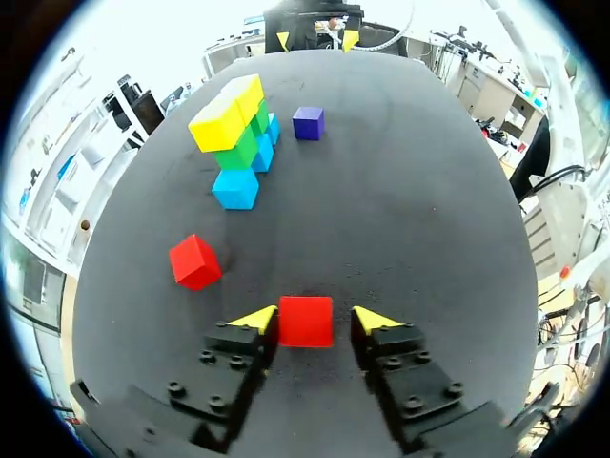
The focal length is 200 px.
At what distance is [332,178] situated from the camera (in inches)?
7.51

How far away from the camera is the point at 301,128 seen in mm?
207

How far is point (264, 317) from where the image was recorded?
0.10m

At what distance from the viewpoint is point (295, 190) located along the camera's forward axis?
18.7cm

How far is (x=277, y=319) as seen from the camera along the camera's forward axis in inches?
4.22

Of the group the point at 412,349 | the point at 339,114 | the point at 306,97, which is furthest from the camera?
the point at 306,97

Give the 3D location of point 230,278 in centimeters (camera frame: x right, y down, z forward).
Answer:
(-6.9, 3.7, 15.2)

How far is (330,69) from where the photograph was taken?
352 millimetres

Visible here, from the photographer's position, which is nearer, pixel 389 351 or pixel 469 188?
pixel 389 351

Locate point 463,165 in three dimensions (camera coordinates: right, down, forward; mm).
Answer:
(192, -87, 195)

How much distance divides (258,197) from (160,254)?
0.12 metres

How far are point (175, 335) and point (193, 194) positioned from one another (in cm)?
15.2

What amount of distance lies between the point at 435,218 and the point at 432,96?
0.32 meters

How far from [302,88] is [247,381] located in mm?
403

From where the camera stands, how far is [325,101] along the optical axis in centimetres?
26.8

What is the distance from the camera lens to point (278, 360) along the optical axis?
4.80 inches

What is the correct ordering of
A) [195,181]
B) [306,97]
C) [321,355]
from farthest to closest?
[306,97]
[195,181]
[321,355]

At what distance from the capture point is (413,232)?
0.16 meters

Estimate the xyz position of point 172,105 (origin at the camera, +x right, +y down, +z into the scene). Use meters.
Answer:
(-1.386, -1.245, 1.283)

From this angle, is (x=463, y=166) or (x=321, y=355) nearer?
(x=321, y=355)

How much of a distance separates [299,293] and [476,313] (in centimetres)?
15.4

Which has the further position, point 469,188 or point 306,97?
point 306,97
